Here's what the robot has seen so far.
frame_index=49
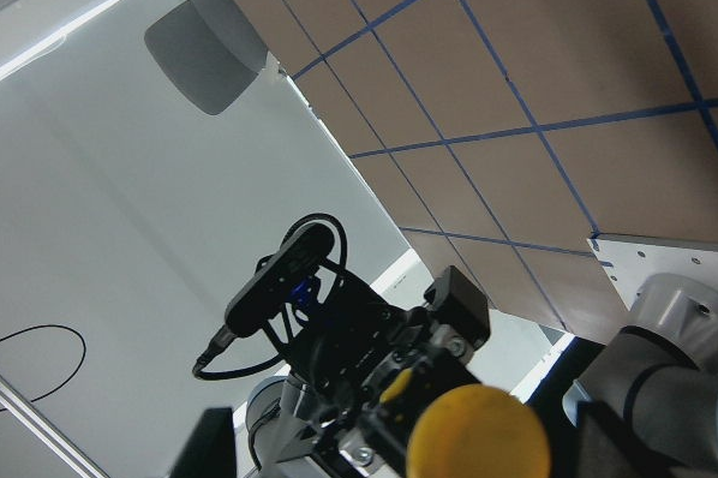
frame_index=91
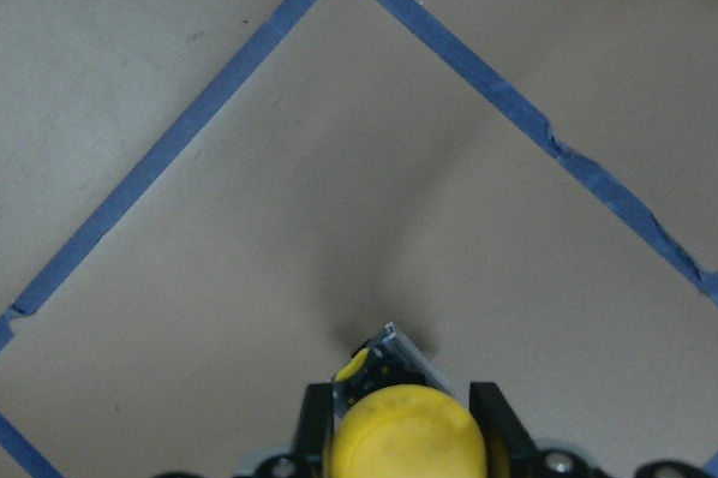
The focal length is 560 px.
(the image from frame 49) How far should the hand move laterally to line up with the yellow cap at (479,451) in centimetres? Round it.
right 3
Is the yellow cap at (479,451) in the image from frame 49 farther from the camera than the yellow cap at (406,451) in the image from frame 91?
Yes
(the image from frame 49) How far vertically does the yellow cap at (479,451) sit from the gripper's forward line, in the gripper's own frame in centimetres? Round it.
down 2
